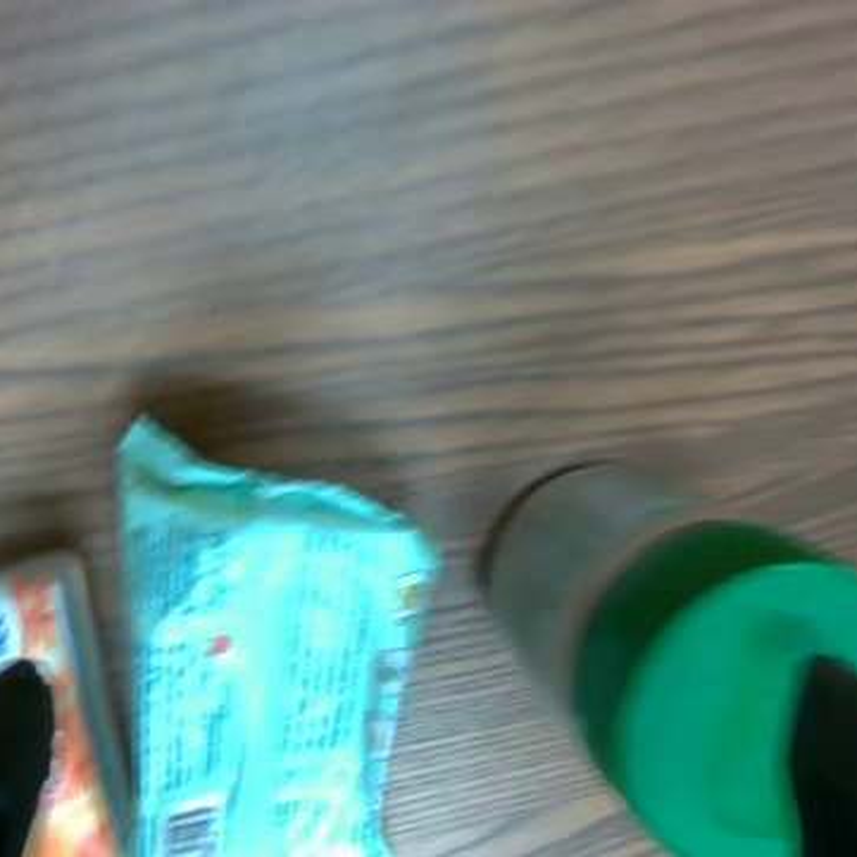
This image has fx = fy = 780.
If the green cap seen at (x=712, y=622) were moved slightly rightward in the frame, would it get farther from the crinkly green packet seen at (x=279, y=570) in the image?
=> yes
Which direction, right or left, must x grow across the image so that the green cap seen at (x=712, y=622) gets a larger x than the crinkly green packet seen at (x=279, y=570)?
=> right
